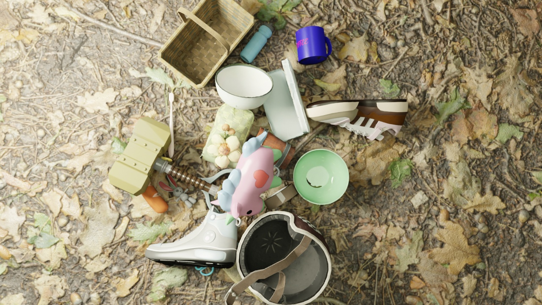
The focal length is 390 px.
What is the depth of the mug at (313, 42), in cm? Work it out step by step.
Opposite edges: (313, 25), (313, 64)
Actual size ~ 10.9 cm
Apparent size = 64 - 25 = 39 px
Depth = focal length * actual size / apparent size = 390 * 10.9 / 39 = 109.0 cm
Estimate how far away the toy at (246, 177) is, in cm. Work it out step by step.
Opposite edges: (270, 147), (226, 224)
Actual size ~ 22.2 cm
Apparent size = sqrt((270 - 226)**2 + (224 - 147)**2) = 89 px
Depth = focal length * actual size / apparent size = 390 * 22.2 / 89 = 97.3 cm
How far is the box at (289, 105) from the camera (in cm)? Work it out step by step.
Opposite edges: (282, 60), (303, 134)
Actual size ~ 21.1 cm
Apparent size = sqrt((303 - 282)**2 + (134 - 60)**2) = 77 px
Depth = focal length * actual size / apparent size = 390 * 21.1 / 77 = 106.9 cm
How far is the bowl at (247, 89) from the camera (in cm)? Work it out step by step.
Opposite edges: (215, 86), (273, 86)
Actual size ~ 15.3 cm
Apparent size = 273 - 215 = 58 px
Depth = focal length * actual size / apparent size = 390 * 15.3 / 58 = 102.9 cm
